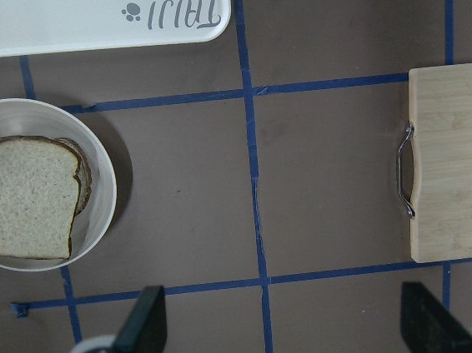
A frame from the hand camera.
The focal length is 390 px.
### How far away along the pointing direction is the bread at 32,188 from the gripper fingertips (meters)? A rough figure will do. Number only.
0.25

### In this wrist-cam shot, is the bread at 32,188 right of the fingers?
Nope.

